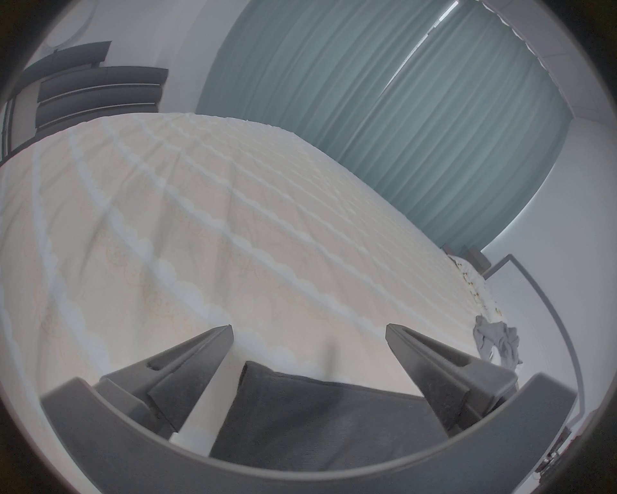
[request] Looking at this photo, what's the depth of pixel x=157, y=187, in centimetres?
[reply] 15.0 centimetres
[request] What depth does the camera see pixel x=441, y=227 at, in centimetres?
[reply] 123.0 centimetres
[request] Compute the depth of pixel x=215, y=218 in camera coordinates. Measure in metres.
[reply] 0.171 metres
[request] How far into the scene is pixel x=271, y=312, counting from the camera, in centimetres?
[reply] 13.7 centimetres
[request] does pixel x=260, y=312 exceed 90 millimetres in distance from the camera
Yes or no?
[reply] yes
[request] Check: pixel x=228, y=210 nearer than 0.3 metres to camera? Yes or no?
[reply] yes
